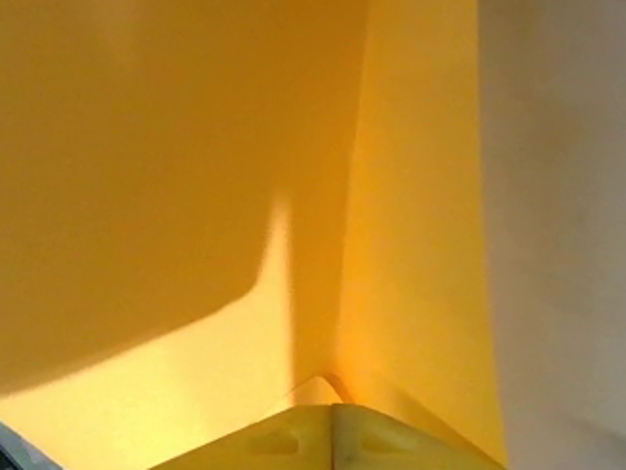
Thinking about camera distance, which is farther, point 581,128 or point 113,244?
point 113,244

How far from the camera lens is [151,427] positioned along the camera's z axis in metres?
0.12

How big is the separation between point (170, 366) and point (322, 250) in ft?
0.10

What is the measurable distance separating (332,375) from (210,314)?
0.03 meters

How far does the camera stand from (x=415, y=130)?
0.309 ft

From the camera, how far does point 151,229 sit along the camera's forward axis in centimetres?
10.0

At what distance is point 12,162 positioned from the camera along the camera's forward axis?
8.7 cm

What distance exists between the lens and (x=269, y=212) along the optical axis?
4.14 inches

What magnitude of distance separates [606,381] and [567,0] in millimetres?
46

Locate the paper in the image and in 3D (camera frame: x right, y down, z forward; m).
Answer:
(97, 61), at (-0.024, -0.020, 0.084)

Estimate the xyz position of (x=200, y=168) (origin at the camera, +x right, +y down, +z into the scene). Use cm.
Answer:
(-1.5, -0.9, 9.7)

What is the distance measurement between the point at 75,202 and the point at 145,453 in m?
0.05

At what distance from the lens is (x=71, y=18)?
0.08m

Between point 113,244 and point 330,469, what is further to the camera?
point 113,244

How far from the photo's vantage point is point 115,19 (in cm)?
8.2

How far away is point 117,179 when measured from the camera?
3.70 inches

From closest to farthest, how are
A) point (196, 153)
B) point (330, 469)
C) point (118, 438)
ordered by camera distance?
point (330, 469)
point (196, 153)
point (118, 438)

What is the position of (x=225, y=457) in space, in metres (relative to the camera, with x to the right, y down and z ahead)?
(-0.009, 0.022, 0.078)
